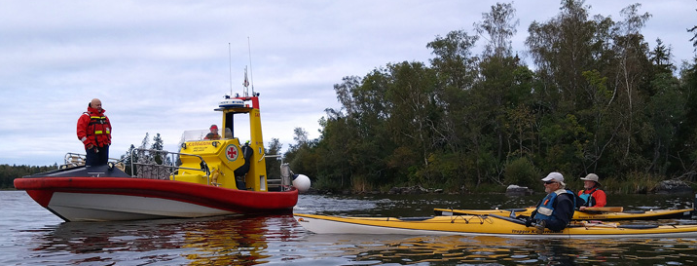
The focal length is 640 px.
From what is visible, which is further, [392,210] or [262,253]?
[392,210]

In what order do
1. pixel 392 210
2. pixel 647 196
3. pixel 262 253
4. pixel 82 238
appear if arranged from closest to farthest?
1. pixel 262 253
2. pixel 82 238
3. pixel 392 210
4. pixel 647 196

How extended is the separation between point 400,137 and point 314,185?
40.0ft

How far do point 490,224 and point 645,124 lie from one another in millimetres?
37561

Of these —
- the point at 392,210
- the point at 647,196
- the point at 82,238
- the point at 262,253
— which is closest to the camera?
the point at 262,253

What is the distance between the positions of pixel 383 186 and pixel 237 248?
4957 centimetres

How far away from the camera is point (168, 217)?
49.1 feet

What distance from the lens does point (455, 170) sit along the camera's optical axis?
5073 cm

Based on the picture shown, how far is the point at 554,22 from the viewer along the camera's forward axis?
5019 centimetres

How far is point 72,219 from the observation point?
1429cm

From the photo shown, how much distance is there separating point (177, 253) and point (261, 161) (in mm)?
8539

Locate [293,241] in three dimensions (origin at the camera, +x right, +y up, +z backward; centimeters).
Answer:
(-92, -181, -1081)

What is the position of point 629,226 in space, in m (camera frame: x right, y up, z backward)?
(4.96, -1.65, -11.38)

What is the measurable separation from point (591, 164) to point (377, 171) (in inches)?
810

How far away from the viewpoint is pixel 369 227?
37.0ft

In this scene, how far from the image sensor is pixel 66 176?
43.6ft

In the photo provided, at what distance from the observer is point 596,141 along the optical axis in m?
45.9

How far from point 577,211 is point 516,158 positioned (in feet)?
113

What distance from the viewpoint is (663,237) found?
11.0 m

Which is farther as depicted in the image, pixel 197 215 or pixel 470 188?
pixel 470 188

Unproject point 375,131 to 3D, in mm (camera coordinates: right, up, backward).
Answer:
(2569, 186, -61817)

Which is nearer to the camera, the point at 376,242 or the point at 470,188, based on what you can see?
the point at 376,242

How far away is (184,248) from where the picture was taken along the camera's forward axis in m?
9.78
